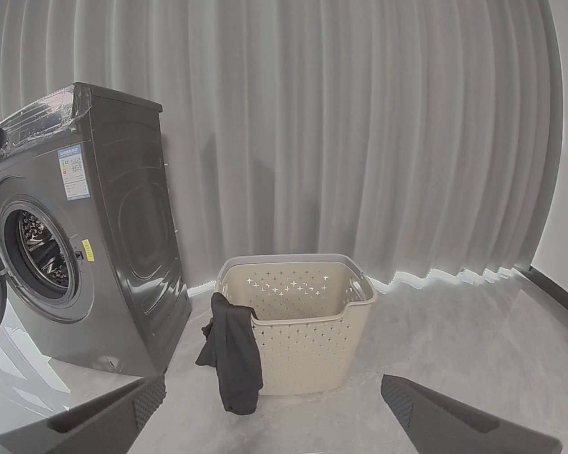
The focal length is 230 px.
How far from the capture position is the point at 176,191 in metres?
0.917

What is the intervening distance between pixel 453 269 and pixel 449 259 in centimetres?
7.5

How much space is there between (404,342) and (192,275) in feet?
3.215

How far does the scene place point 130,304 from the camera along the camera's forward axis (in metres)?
0.486

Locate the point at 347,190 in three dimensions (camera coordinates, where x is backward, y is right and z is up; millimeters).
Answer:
(-991, 273, 160)

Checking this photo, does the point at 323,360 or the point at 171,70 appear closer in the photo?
the point at 323,360

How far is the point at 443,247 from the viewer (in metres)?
1.156

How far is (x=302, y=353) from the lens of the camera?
1.660 ft

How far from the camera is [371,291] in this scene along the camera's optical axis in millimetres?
525

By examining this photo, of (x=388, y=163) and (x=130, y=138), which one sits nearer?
(x=130, y=138)

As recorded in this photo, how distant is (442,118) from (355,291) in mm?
912

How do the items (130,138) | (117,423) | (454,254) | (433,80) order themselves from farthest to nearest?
(454,254), (433,80), (130,138), (117,423)

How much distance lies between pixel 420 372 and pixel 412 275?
66.4 centimetres

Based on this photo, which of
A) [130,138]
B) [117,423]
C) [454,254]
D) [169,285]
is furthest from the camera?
[454,254]

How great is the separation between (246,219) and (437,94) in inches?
41.24

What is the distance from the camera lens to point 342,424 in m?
0.485

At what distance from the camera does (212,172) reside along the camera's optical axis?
92.8 cm

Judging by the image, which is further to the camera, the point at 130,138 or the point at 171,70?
the point at 171,70

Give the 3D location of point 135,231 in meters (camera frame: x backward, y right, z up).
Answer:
(-0.541, -0.388, -0.003)

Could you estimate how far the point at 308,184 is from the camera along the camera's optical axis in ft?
3.199

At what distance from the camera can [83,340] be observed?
1.679 feet

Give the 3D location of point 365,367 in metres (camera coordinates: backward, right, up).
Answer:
(-0.677, 0.285, -0.463)

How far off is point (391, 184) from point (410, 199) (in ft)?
0.346
